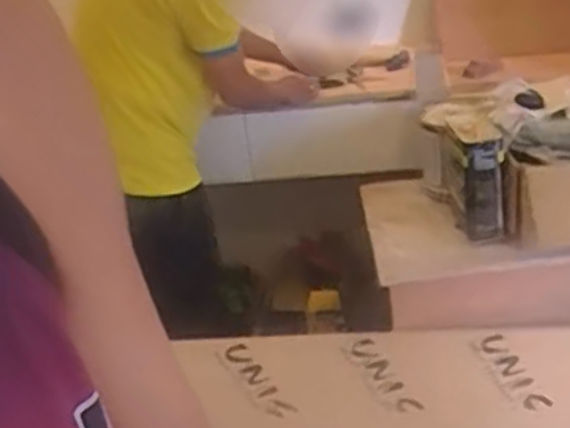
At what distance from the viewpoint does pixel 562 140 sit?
1729 millimetres

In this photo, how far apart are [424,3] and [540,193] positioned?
105.8 centimetres

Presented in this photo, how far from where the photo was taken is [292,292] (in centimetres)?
279.2

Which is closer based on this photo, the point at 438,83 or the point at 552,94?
the point at 552,94

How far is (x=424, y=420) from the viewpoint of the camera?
199.4 cm

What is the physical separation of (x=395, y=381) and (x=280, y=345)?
29.5cm

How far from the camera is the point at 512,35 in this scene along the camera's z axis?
2357mm

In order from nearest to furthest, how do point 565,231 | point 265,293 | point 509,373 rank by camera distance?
point 565,231
point 509,373
point 265,293

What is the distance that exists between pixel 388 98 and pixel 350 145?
0.563 ft

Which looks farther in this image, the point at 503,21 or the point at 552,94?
the point at 503,21

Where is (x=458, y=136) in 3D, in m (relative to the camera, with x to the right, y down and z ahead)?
(0.387, -0.172, 1.814)

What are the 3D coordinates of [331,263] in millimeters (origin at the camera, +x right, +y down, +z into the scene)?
(159, 168, 2792)

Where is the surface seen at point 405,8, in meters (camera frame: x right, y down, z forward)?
(0.395, -0.671, 2.671)

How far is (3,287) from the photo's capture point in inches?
10.43

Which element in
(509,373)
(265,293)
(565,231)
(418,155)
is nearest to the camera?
(565,231)

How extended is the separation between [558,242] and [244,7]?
97.0 cm

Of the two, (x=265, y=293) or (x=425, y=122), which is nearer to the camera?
(x=425, y=122)

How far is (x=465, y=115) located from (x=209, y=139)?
945 millimetres

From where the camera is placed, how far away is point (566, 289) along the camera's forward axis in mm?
1880

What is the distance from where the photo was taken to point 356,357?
6.562 ft

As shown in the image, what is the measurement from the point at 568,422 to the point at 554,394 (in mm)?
77

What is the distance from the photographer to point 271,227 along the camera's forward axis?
9.452 feet

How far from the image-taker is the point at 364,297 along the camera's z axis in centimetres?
268.9
